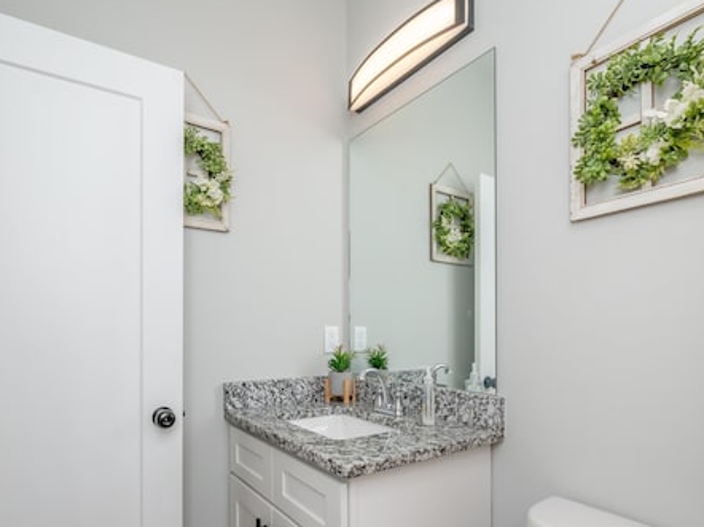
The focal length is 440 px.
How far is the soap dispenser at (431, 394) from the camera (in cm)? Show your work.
Endpoints: (438, 364), (422, 423)
Real span ≈ 20.4 cm
Span in the image = sqrt((438 - 422)^2 + (423 - 364)^2) = 61 px
Depth = focal length * real span / span in the image = 440 * 20.4 / 61 = 147.1 cm
